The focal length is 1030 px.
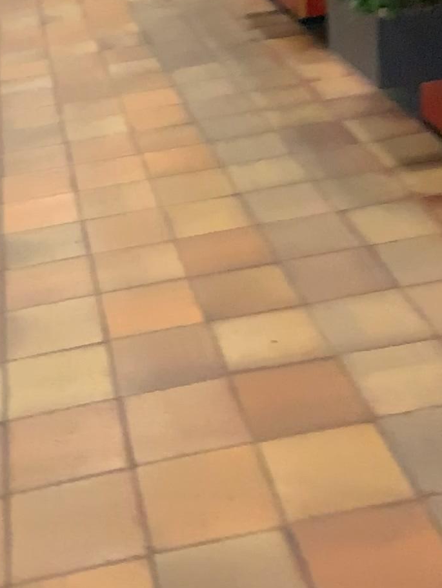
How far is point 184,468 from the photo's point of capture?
6.86ft

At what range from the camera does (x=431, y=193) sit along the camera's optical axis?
10.1 feet

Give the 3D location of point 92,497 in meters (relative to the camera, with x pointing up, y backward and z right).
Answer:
(-0.39, -2.04, -0.25)

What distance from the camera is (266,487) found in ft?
6.63

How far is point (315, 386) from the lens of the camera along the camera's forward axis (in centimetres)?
229

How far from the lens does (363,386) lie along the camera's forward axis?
227 centimetres

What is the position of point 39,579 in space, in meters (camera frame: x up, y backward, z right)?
(-0.49, -1.87, -0.32)

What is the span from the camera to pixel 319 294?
2.62 meters

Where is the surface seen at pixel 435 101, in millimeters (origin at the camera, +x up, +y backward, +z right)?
(641, -3411, 719)

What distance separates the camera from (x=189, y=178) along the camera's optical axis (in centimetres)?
335

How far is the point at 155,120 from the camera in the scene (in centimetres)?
387

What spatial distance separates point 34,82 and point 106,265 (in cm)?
188

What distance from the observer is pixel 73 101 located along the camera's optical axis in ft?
13.7
